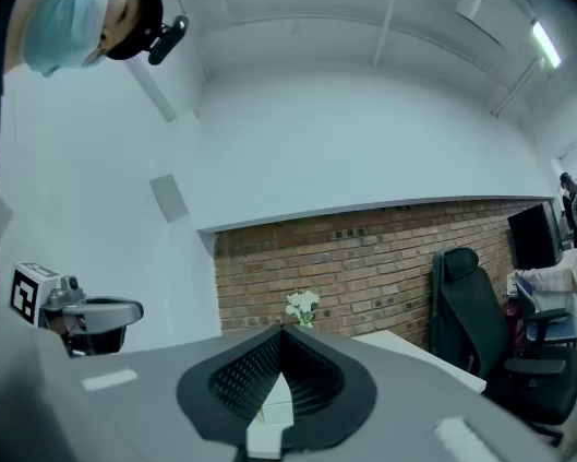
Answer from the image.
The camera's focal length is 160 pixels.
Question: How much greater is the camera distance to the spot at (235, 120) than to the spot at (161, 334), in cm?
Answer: 46.7 centimeters

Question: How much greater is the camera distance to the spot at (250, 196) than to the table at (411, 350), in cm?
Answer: 37.6 centimeters

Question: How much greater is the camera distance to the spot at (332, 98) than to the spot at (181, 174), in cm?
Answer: 31.1 centimeters

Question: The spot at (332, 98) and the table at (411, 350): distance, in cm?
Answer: 155.9 centimeters

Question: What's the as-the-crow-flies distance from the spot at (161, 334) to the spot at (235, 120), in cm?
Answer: 133.1 centimeters

